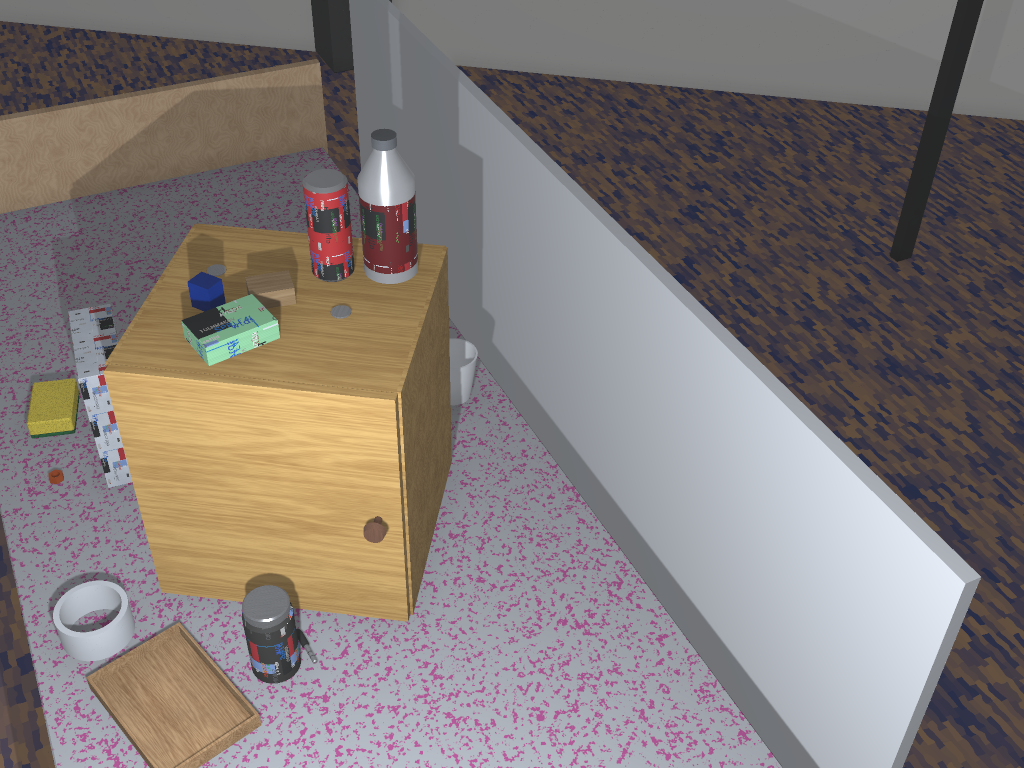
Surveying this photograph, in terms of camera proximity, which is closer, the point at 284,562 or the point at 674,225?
the point at 284,562

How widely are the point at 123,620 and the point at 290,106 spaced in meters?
1.284

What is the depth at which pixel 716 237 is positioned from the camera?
11.636ft

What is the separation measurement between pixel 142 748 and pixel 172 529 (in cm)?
26.7

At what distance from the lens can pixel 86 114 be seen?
2244mm

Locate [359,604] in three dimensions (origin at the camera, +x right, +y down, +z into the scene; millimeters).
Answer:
(-198, 286, 1525)

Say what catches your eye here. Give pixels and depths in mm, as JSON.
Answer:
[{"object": "can", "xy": [328, 224], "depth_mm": 1404}, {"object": "bottle", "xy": [388, 212], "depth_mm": 1396}]

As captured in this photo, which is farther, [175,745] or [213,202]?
[213,202]

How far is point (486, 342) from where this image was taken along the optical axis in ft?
7.142

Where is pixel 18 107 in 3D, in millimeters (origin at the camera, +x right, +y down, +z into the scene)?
(-1725, -966, 4108)

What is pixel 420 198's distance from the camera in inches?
90.39

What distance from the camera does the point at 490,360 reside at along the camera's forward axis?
2184 mm

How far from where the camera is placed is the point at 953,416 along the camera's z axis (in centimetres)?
293.3

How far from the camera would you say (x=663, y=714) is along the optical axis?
1436 mm

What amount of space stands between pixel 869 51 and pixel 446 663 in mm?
3319

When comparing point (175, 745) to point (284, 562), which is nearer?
point (175, 745)

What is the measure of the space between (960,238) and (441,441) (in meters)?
2.469

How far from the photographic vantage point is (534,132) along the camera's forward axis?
4.037 meters
